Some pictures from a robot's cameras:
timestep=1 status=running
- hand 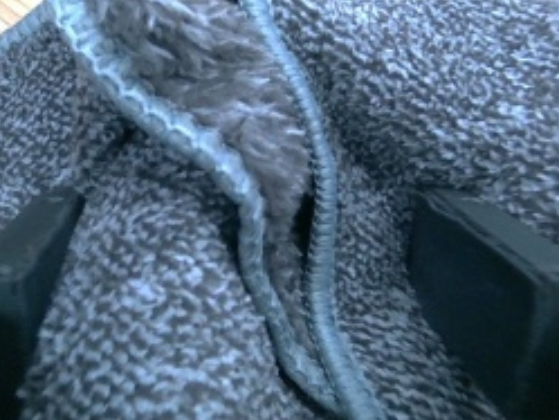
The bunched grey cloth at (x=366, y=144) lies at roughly 3.4 in from the camera.
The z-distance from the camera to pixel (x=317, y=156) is 3.3 in.
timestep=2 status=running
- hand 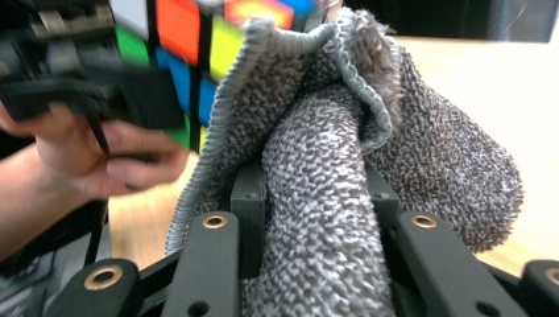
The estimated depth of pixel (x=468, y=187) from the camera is 4.0 in.
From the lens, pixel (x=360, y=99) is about 3.3 in away.
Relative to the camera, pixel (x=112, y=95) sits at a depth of 4.2 in.
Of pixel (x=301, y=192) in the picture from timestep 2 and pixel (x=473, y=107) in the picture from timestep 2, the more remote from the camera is pixel (x=473, y=107) in the picture from timestep 2.
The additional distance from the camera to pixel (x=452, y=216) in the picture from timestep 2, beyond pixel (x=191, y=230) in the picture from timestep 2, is 1.4 in.
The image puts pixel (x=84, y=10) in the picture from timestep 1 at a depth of 3.0 in.
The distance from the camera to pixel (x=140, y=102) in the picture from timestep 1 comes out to 2.9 in.
